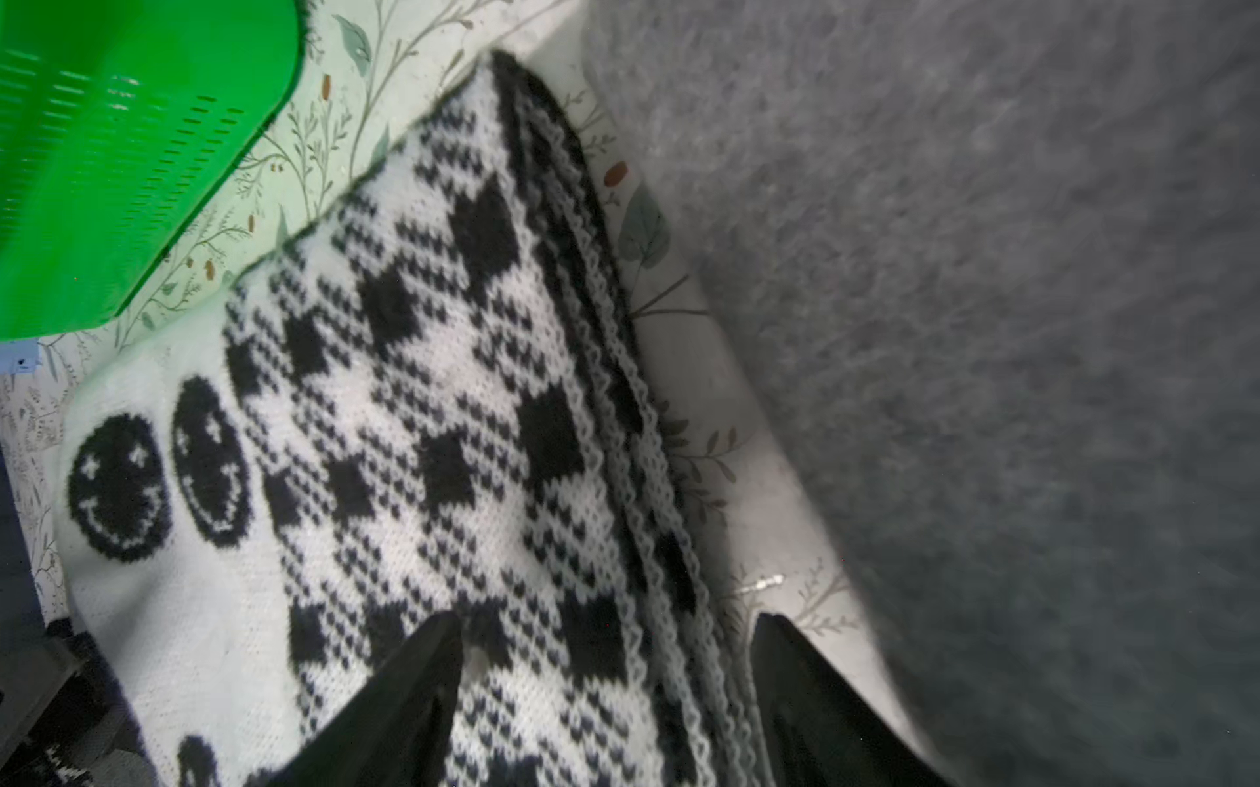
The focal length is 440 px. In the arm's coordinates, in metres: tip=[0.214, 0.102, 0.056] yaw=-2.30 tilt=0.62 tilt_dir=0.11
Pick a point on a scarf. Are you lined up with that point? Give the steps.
Scarf: at (422, 408)
Where the gripper would land if lowered straight down: (635, 616)
Error right in the image ~ -0.058 m
Error up in the image ~ 0.044 m
Image right, in the arm's axes = (cos(yaw), sin(yaw)) = (cos(-2.30), sin(-2.30)) = (-0.666, -0.746)
Image up, in the arm's axes = (-sin(yaw), cos(yaw)) = (0.746, -0.666)
Move = error right * image right + error up * image up = -0.058 * (-0.666, -0.746) + 0.044 * (0.746, -0.666) = (0.071, 0.014) m
Goal = tip + move = (0.214, 0.102) + (0.071, 0.014) = (0.285, 0.116) m
Distance to move = sqrt(0.071**2 + 0.014**2) = 0.072 m
Lined up (within 0.02 m)? 0.072 >= 0.02, so no
